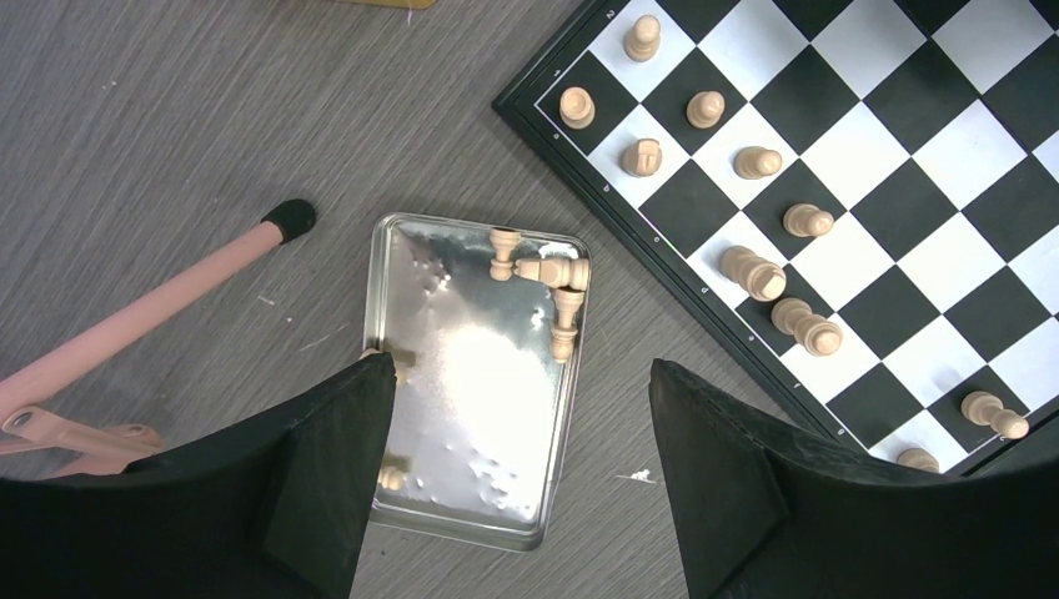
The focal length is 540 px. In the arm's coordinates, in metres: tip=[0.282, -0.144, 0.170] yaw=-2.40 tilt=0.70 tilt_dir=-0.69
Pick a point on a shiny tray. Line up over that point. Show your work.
Shiny tray: at (483, 402)
Going straight down, the gripper lands at: (552, 289)
Offset right in the picture: about -0.041 m
Offset up in the picture: about -0.071 m
Picture right, in the arm's axes = (cos(yaw), sin(yaw)) = (cos(-2.40), sin(-2.40)) = (-0.737, -0.675)
Picture up, in the arm's axes = (-sin(yaw), cos(yaw)) = (0.675, -0.737)
Move = offset right * picture right + offset up * picture up = -0.041 * (-0.737, -0.675) + (-0.071) * (0.675, -0.737) = (-0.018, 0.080) m
Goal = tip + move = (0.282, -0.144) + (-0.018, 0.080) = (0.264, -0.064) m
Length of the move = sqrt((-0.018)^2 + 0.080^2) = 0.082 m
Already lined up (within 0.02 m)? 0.082 >= 0.02, so no
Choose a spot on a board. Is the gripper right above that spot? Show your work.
Board: at (894, 94)
Going straight down, the gripper lands at: (552, 289)
Offset right in the picture: about 0.156 m
Offset up in the picture: about 0.095 m
Picture right, in the arm's axes = (cos(yaw), sin(yaw)) = (cos(-2.40), sin(-2.40)) = (-0.737, -0.675)
Picture up, in the arm's axes = (-sin(yaw), cos(yaw)) = (0.675, -0.737)
Move = offset right * picture right + offset up * picture up = 0.156 * (-0.737, -0.675) + 0.095 * (0.675, -0.737) = (-0.051, -0.175) m
Goal = tip + move = (0.282, -0.144) + (-0.051, -0.175) = (0.231, -0.319) m
Length of the move = sqrt((-0.051)^2 + (-0.175)^2) = 0.182 m
Lined up (within 0.02 m)? 0.182 >= 0.02, so no
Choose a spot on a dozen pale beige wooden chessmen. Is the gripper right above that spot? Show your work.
Dozen pale beige wooden chessmen: at (983, 411)
Going straight down, the gripper lands at: (552, 289)
Offset right in the picture: about 0.213 m
Offset up in the picture: about -0.054 m
Picture right, in the arm's axes = (cos(yaw), sin(yaw)) = (cos(-2.40), sin(-2.40)) = (-0.737, -0.675)
Picture up, in the arm's axes = (-sin(yaw), cos(yaw)) = (0.675, -0.737)
Move = offset right * picture right + offset up * picture up = 0.213 * (-0.737, -0.675) + (-0.054) * (0.675, -0.737) = (-0.193, -0.104) m
Goal = tip + move = (0.282, -0.144) + (-0.193, -0.104) = (0.089, -0.248) m
Length of the move = sqrt((-0.193)^2 + (-0.104)^2) = 0.219 m
Lined up (within 0.02 m)? 0.219 >= 0.02, so no
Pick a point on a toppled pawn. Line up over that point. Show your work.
Toppled pawn: at (818, 333)
Going straight down, the gripper lands at: (552, 289)
Offset right in the picture: about 0.116 m
Offset up in the picture: about -0.008 m
Picture right, in the arm's axes = (cos(yaw), sin(yaw)) = (cos(-2.40), sin(-2.40)) = (-0.737, -0.675)
Picture up, in the arm's axes = (-sin(yaw), cos(yaw)) = (0.675, -0.737)
Move = offset right * picture right + offset up * picture up = 0.116 * (-0.737, -0.675) + (-0.008) * (0.675, -0.737) = (-0.091, -0.072) m
Goal = tip + move = (0.282, -0.144) + (-0.091, -0.072) = (0.191, -0.216) m
Length of the move = sqrt((-0.091)^2 + (-0.072)^2) = 0.116 m
Already lined up (within 0.02 m)? 0.116 >= 0.02, so no
